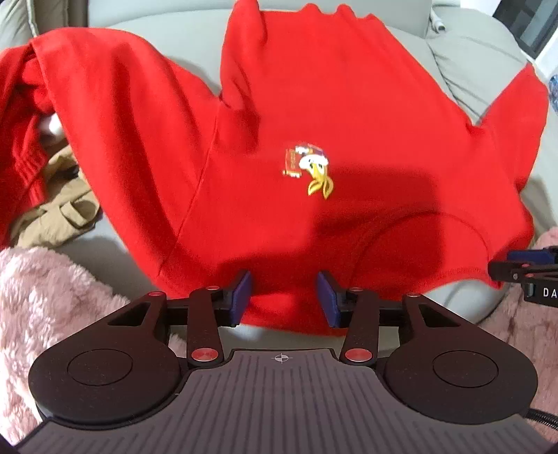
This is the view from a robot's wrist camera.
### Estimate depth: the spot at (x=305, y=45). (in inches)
13.3 in.

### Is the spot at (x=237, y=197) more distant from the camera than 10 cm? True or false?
True.

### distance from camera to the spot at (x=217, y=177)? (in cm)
18.0 cm.

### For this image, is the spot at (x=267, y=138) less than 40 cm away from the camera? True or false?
True.

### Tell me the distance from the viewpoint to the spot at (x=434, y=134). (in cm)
26.7 cm.

